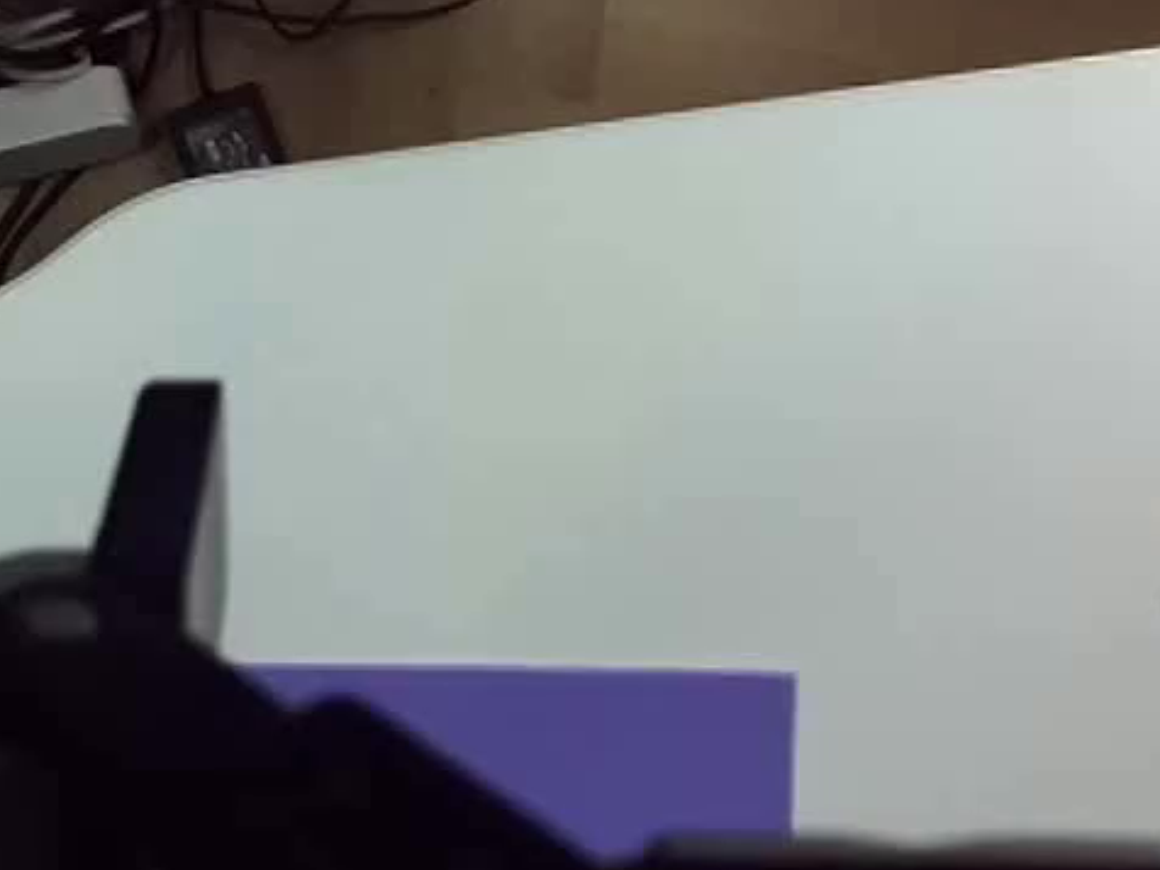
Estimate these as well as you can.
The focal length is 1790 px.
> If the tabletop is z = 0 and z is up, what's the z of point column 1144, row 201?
0.0 cm
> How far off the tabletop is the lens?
50.7 cm
